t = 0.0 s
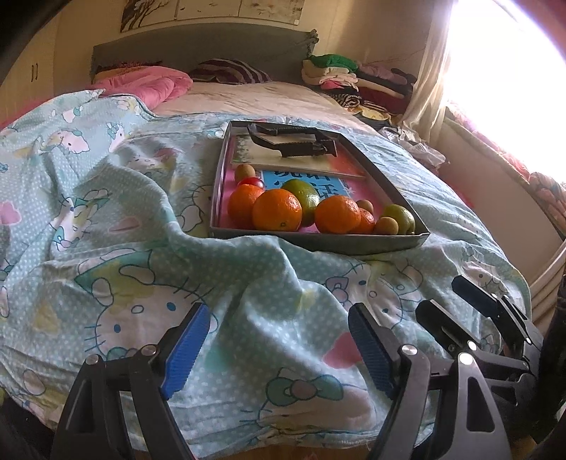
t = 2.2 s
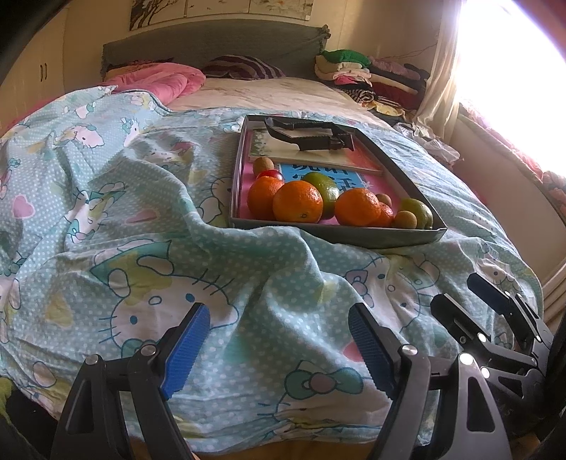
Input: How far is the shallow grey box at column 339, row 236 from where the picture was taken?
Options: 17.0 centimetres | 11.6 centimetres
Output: 17.0 centimetres
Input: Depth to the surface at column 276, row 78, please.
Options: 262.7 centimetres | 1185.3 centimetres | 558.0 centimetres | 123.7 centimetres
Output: 123.7 centimetres
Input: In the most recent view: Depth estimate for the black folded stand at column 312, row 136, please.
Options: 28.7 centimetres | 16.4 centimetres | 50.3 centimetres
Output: 28.7 centimetres
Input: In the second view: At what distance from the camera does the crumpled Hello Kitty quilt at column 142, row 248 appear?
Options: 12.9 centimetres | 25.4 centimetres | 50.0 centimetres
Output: 12.9 centimetres
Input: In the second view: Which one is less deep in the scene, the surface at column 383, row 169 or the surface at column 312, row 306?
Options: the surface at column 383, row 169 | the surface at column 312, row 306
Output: the surface at column 312, row 306
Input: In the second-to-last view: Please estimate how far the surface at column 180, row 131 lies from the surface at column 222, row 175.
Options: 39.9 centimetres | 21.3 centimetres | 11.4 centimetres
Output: 21.3 centimetres
